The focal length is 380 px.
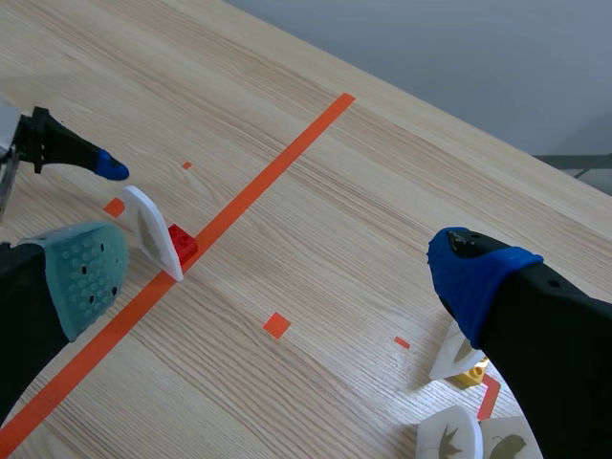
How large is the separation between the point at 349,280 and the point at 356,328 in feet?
0.163

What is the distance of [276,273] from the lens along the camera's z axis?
380mm

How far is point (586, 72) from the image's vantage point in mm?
1086

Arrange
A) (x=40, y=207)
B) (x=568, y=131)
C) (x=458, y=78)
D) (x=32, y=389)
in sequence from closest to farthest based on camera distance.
(x=32, y=389), (x=40, y=207), (x=458, y=78), (x=568, y=131)

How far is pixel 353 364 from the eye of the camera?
1.129 feet

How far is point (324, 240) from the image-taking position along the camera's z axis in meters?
0.407

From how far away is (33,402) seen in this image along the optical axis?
29.9 centimetres

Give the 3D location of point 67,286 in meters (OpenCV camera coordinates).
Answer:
(-0.059, 0.014, 0.089)

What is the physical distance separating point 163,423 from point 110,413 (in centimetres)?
4.3

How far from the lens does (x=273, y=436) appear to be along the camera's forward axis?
1.008 ft

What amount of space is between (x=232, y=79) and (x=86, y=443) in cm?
44.7

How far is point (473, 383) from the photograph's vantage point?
0.342m

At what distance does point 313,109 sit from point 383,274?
0.822ft

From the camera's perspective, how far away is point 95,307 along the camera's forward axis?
99 mm

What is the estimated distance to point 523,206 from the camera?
1.520ft

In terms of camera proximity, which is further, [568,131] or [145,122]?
[568,131]

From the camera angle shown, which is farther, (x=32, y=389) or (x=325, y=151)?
(x=325, y=151)

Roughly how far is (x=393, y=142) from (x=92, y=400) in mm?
430

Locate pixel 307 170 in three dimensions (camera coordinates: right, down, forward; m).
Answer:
(-0.006, -0.069, 0.454)

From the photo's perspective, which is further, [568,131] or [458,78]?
[568,131]

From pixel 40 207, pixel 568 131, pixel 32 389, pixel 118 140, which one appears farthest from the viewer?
pixel 568 131

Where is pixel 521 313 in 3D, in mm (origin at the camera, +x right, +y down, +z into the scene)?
(46, 19, 81)

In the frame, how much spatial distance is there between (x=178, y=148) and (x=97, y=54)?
0.703 feet
